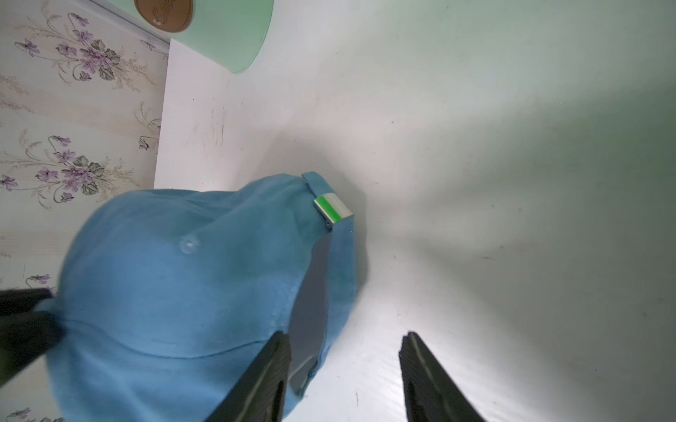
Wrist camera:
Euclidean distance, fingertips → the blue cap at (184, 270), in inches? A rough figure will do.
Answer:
3
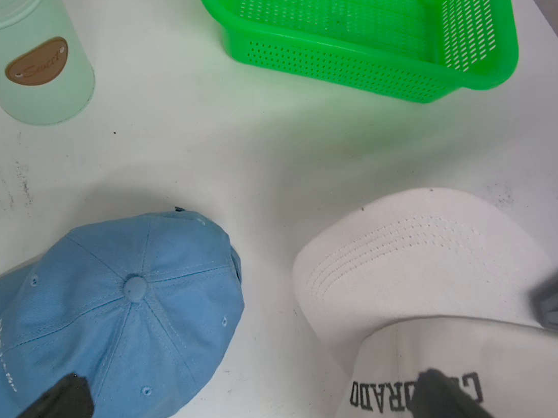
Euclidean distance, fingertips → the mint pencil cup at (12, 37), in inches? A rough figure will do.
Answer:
12
